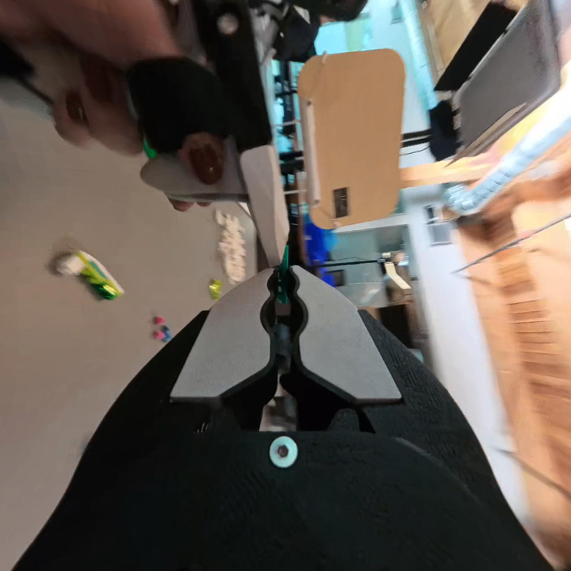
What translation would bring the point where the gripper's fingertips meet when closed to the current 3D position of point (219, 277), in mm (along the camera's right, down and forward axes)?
(-105, -5, 239)

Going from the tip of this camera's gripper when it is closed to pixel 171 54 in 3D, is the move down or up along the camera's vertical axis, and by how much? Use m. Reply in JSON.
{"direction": "up", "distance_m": 0.072}

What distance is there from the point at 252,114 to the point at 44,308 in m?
0.158

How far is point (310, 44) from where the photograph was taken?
93.6cm

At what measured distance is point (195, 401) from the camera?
0.063 metres

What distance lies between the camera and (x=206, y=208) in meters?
0.360

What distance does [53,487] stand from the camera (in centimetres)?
13.6

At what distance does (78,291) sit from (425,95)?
4.914 m

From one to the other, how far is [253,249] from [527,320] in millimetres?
4135

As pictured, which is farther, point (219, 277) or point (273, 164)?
point (219, 277)

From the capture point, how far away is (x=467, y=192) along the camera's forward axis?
9.209ft

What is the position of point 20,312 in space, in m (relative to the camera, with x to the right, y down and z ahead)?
(-0.143, 0.015, 0.129)

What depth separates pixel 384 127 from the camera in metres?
0.537

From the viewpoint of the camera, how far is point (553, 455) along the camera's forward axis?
2.965m

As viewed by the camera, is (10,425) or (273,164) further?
(10,425)

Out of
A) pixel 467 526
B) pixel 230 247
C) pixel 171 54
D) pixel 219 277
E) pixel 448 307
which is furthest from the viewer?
pixel 448 307

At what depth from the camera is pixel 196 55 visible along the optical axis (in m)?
0.095

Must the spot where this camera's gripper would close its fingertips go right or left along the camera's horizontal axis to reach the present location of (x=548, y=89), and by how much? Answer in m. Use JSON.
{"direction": "right", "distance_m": 0.527}

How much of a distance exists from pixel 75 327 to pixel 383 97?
2.151 feet

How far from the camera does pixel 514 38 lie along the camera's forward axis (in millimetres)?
535

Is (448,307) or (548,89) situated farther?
(448,307)

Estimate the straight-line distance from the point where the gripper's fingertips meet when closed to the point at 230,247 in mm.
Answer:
301

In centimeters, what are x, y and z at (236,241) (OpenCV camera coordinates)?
(-9.3, -8.5, 45.6)

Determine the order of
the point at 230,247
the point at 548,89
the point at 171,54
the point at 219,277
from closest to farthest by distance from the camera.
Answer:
the point at 171,54, the point at 219,277, the point at 230,247, the point at 548,89

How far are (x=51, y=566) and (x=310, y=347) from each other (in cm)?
6.5

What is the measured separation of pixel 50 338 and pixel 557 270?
11.877 ft

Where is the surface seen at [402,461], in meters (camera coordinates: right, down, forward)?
(0.024, 0.035, 0.048)
